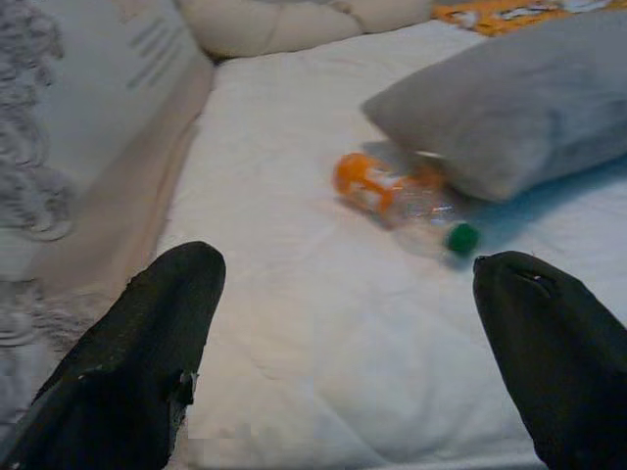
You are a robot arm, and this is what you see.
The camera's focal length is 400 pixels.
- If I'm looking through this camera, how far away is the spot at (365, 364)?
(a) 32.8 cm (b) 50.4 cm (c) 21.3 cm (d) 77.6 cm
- (a) 32.8 cm
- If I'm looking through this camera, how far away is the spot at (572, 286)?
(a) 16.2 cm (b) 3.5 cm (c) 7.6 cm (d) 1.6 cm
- (c) 7.6 cm
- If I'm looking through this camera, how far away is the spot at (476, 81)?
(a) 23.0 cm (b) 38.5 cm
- (b) 38.5 cm
